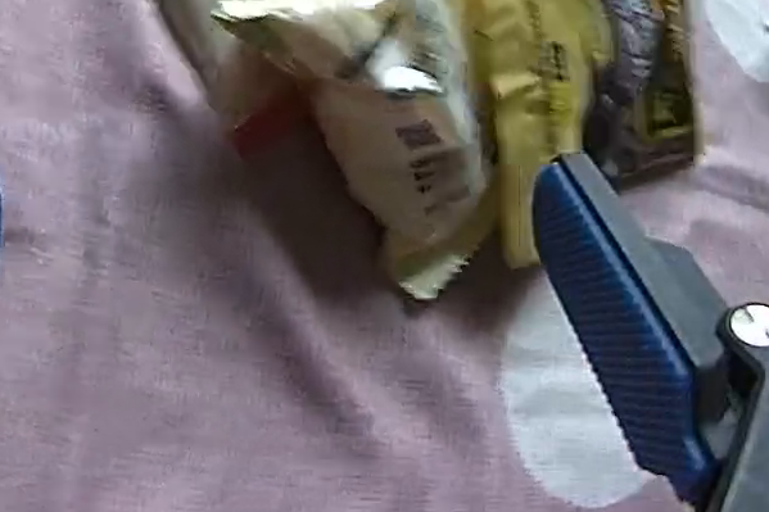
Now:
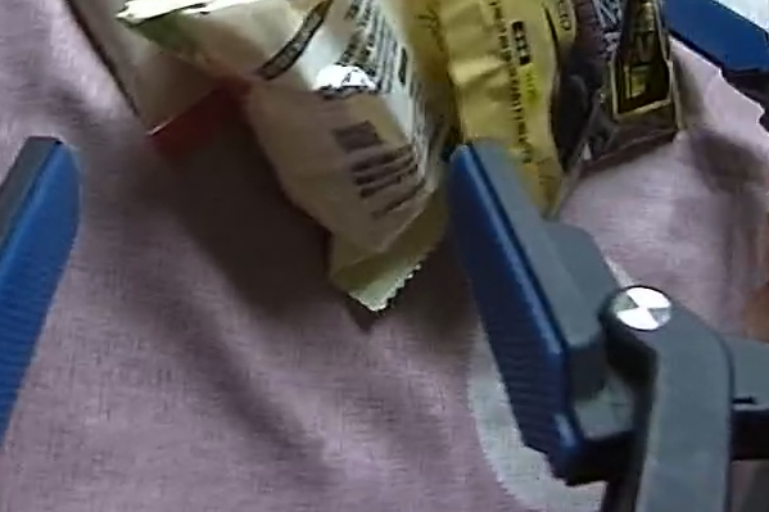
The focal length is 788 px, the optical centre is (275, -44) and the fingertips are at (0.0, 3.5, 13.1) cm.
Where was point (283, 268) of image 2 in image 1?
[342, 255]
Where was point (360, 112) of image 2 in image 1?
[423, 113]
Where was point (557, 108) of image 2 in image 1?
[588, 124]
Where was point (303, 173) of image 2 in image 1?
[367, 167]
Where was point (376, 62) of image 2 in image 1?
[441, 70]
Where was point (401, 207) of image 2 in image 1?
[452, 204]
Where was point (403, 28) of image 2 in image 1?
[463, 41]
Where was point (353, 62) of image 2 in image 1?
[422, 68]
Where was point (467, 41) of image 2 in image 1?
[509, 57]
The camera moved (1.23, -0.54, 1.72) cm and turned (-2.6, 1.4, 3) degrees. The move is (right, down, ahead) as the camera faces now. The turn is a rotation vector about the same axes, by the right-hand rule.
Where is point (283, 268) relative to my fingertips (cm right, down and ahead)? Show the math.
In image 1: (342, 255)
Lens distortion: significant, but it mostly cancels in the depth
Without the rotation = (342, 255) rotated by (2.6, -1.4, -3) degrees = (336, 211)
Parallax in y = 211 - 268 = -57 px
Pixels from centre = 211 - (-44) = 255 px
Depth = (focal length * move down - pixels from centre * move ahead) / parallax = (788 * (-0.54) - 255 * 1.72) / (-57) = (-425.52 - 438.6) / (-57) = -864.12 / (-57) = 15.2 cm
Right of the camera ~ 0.2 cm
Down from the camera ~ 6.4 cm
Offset = (right, down, depth) - fingertips = (0.2, 6.4, 15.2) - (0.0, 3.5, 13.1) = (0.2, 2.9, 2.1) cm
If I closed now, would that point be between the fingertips? no
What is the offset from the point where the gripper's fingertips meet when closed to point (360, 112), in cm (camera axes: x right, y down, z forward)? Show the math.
In image 1: (423, 113)
Lens distortion: small
Without the rotation = (423, 113) rotated by (2.6, -1.4, -3) degrees = (409, 68)
Parallax in x = 409 - 360 = 49 px
Pixels from centre = 409 - 275 = 134 px
Depth = (focal length * move right - pixels from centre * move ahead) / parallax = (788 * 1.23 - 134 * 1.72) / 49 = (969.24 - 230.48) / 49 = 738.76 / 49 = 15.1 cm
Right of the camera = (x - centre x) * depth / focal length = (360 - 275) * 15.1 / 788 = 1.6 cm
Down from the camera = (y - centre y) * depth / focal length = (112 - (-44)) * 15.1 / 788 = 3.0 cm
Offset = (right, down, depth) - fingertips = (1.6, 3.0, 15.1) - (0.0, 3.5, 13.1) = (1.6, -0.5, 2.0) cm
If I closed now, would that point be between the fingertips? no
